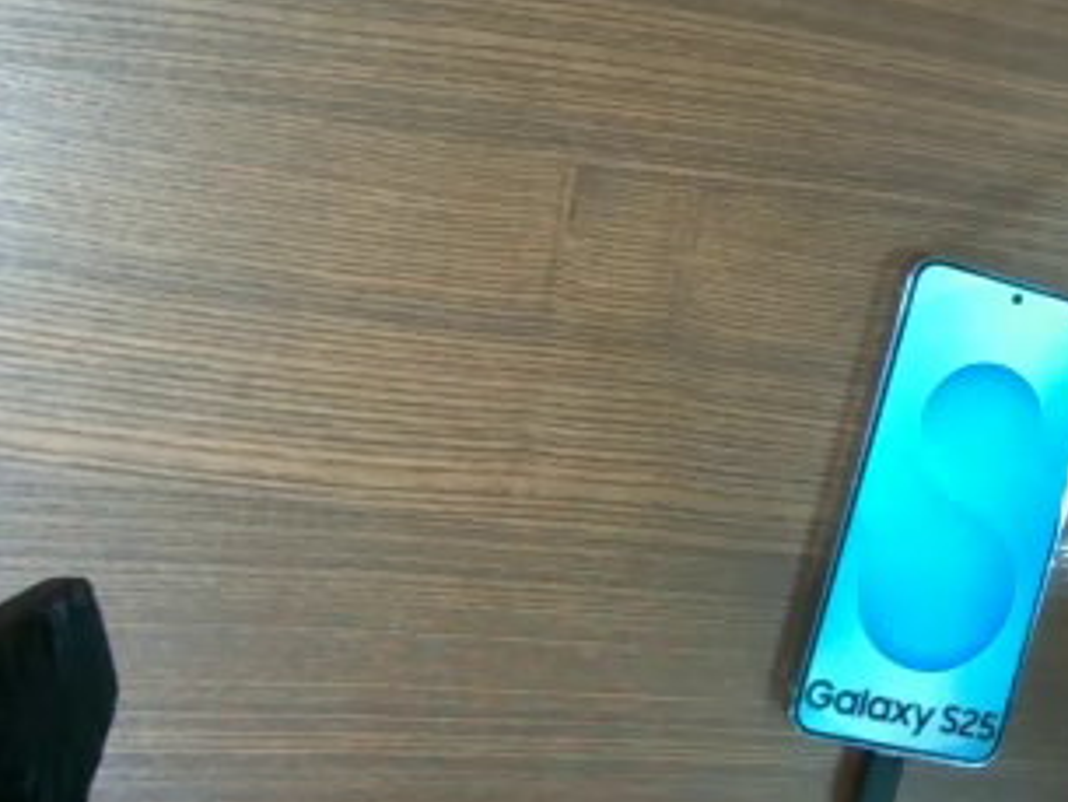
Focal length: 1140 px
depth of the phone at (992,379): 0.341m.
